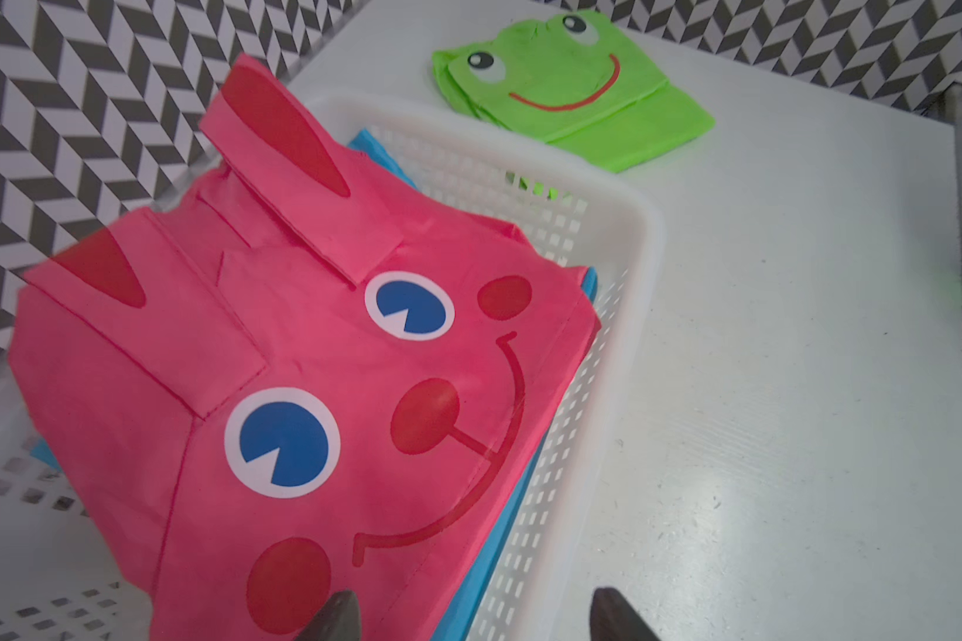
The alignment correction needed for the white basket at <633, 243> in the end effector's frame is 118 millimeters right and 40 millimeters up.
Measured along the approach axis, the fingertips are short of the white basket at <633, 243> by 179 millimeters.
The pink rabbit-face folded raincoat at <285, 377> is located 128 millimeters from the end effector's fingertips.
